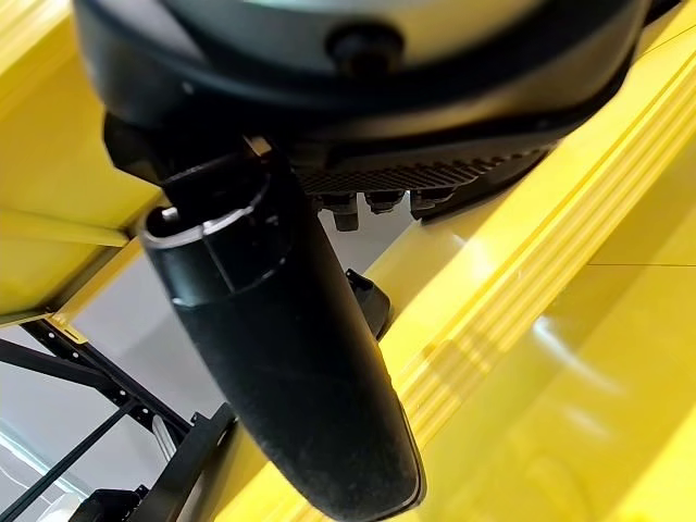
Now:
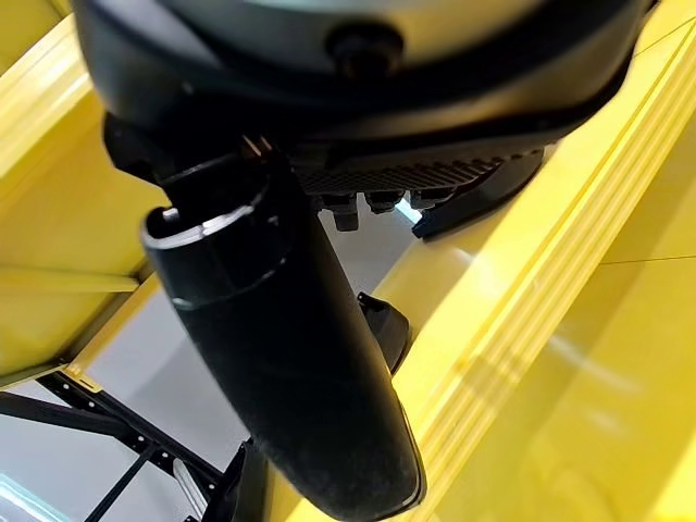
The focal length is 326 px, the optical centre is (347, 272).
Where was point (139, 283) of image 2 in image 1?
[129, 239]
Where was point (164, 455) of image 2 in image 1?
[144, 410]
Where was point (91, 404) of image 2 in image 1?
[75, 354]
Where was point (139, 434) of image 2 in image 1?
[121, 388]
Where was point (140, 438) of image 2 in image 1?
[122, 392]
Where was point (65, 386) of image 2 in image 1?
[50, 335]
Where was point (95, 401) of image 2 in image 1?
[78, 352]
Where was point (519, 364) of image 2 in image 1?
[492, 353]
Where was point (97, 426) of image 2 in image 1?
[79, 377]
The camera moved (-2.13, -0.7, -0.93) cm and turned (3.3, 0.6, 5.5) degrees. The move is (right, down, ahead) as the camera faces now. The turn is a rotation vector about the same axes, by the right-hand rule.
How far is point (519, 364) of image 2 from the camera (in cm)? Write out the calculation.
Match in image 1: (492, 353)
Lens distortion: small
With the camera's turn undone = (492, 353) rotated by (-3.3, -0.6, -5.5) degrees = (498, 358)
Parallax in x = 498 - 519 = -21 px
Pixels from centre = 498 - 347 = 151 px
Depth = (focal length × move right - pixels from centre × move ahead) / parallax = (326 × (-2.13) - 151 × (-0.93)) / (-21) = (-694.38 - (-140.43)) / (-21) = -553.95 / (-21) = 26.4 cm
